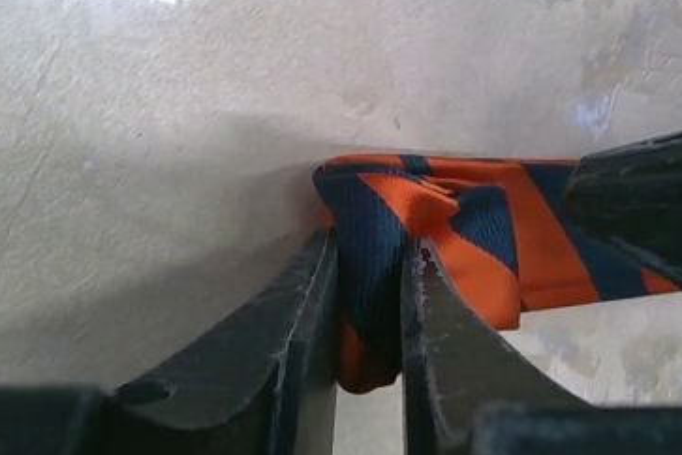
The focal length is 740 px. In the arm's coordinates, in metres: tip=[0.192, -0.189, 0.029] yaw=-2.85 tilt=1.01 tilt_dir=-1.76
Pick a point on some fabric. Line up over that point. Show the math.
Fabric: at (515, 258)
Spot straight below the gripper: (315, 240)
Offset right in the picture ≈ 0.042 m
Offset up in the picture ≈ -0.005 m
Picture right, in the arm's axes = (cos(yaw), sin(yaw)) = (cos(-2.85), sin(-2.85)) = (-0.958, -0.287)
Picture up, in the arm's axes = (-sin(yaw), cos(yaw)) = (0.287, -0.958)
Move = offset right × picture right + offset up × picture up = 0.042 × (-0.958, -0.287) + (-0.005) × (0.287, -0.958) = (-0.042, -0.007) m
Target = tip + move = (0.192, -0.189) + (-0.042, -0.007) = (0.150, -0.196) m
Distance to move = √((-0.042)² + (-0.007)²) = 0.043 m
Lined up already (within 0.02 m)? 0.043 ≥ 0.02, so no
